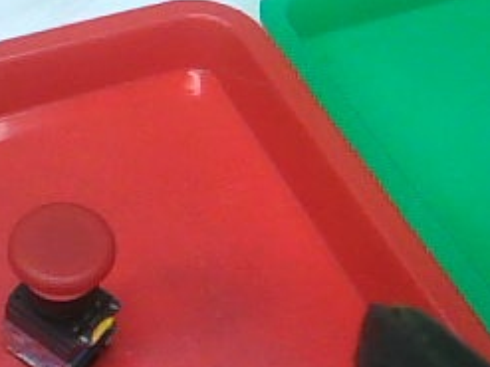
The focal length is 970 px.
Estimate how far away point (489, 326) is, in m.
0.40
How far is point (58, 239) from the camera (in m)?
0.34
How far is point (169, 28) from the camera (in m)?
0.49
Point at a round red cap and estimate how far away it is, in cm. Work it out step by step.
Position in the image: (64, 241)
Edge pixels: (26, 284), (96, 214)
Size in pixels = sqrt((96 - 26)^2 + (284 - 214)^2) = 99 px
Real size: about 3.6 cm
Distance = focal length * real size / size in pixels = 970 * 3.6 / 99 = 35.3 cm
